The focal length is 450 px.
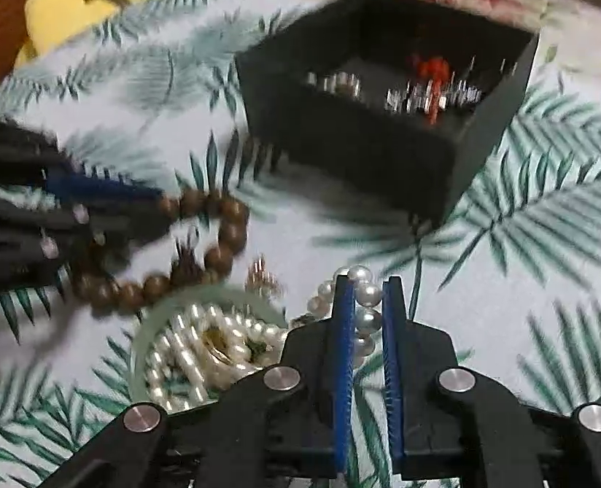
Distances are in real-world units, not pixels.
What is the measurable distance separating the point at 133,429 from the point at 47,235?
0.123m

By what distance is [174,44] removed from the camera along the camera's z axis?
354mm

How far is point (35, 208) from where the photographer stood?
164 mm

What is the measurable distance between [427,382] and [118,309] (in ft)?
0.518

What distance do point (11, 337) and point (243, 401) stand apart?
0.177m

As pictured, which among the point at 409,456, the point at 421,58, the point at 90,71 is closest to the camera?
the point at 409,456

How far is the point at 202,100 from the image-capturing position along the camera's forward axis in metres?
0.293

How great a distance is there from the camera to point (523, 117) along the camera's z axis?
25.3cm

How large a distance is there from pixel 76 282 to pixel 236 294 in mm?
87

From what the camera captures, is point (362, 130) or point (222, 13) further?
point (222, 13)

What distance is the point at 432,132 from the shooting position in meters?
0.169

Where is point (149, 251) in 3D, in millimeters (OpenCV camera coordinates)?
(-76, 5, 217)

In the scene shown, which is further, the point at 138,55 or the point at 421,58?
the point at 138,55

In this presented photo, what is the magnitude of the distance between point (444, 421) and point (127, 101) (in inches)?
12.05

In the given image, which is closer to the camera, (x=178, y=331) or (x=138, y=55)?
(x=178, y=331)

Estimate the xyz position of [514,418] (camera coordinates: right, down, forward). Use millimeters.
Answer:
(36, 32, 69)

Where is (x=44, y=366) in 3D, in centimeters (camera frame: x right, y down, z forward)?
(-12.0, 6.0, 18.0)

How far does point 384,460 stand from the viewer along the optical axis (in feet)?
0.486

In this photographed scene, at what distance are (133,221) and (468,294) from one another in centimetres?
15.5

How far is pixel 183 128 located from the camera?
0.276 m

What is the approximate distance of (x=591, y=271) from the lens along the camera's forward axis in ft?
0.597

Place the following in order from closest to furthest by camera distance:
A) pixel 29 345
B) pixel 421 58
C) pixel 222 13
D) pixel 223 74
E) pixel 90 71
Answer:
pixel 29 345, pixel 421 58, pixel 223 74, pixel 90 71, pixel 222 13

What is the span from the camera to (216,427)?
72 mm
